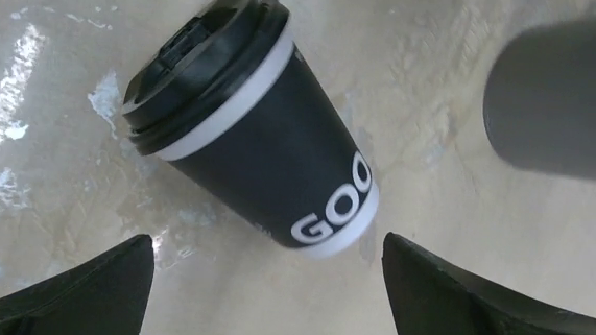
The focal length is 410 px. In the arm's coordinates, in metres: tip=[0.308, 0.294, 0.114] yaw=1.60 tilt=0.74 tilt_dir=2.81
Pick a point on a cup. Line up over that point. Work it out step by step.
Cup: pixel (231, 104)
Going straight down, the gripper lands at: (235, 212)
Error right in the picture ≈ -0.008 m
Error up in the picture ≈ 0.049 m
Picture right, in the arm's axes = (cos(yaw), sin(yaw)) = (cos(1.60), sin(1.60)) = (-0.029, 1.000)
Picture up, in the arm's axes = (-sin(yaw), cos(yaw)) = (-1.000, -0.029)
Move = error right × picture right + error up × picture up = -0.008 × (-0.029, 1.000) + 0.049 × (-1.000, -0.029) = (-0.049, -0.009) m
New position = tip + move = (0.308, 0.294) + (-0.049, -0.009) = (0.259, 0.285) m
Distance to move = √((-0.049)² + (-0.009)²) = 0.050 m
Already lined up (within 0.02 m)? 0.050 ≥ 0.02, so no
